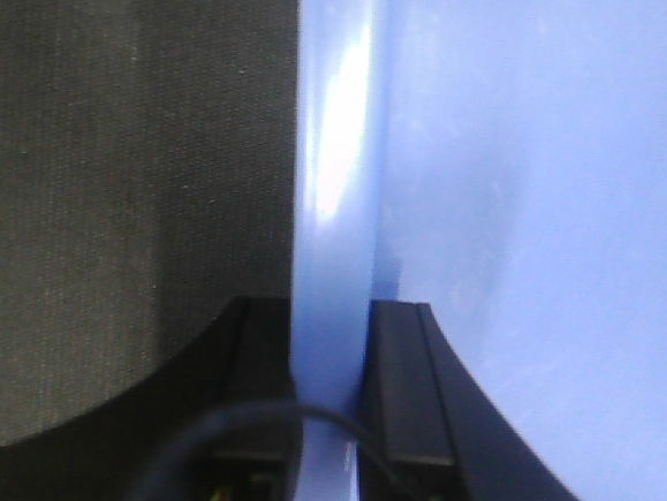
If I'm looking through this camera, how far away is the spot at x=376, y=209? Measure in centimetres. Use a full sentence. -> The distance between the lens and the spot at x=376, y=209 is 9.1 cm.
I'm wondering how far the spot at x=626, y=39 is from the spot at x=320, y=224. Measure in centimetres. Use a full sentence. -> Going straight from the spot at x=320, y=224 to the spot at x=626, y=39 covers 8.1 cm.
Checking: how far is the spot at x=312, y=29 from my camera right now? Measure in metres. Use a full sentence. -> In camera coordinates, the spot at x=312, y=29 has a depth of 0.078 m.
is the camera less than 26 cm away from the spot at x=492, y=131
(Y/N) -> Y
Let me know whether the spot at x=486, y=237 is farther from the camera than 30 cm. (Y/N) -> N
